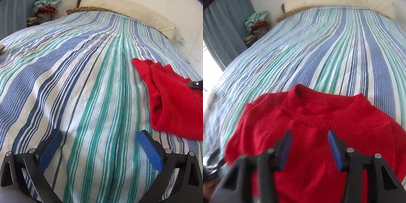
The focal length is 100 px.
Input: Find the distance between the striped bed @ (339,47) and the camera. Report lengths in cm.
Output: approximately 30 cm
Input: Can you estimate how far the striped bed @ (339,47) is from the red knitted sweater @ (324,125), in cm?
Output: approximately 30 cm
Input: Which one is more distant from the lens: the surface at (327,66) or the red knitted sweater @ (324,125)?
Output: the surface at (327,66)
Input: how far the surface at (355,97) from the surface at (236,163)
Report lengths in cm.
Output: approximately 19 cm
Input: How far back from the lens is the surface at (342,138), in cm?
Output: approximately 12 cm
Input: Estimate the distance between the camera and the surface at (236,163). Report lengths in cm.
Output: approximately 5 cm
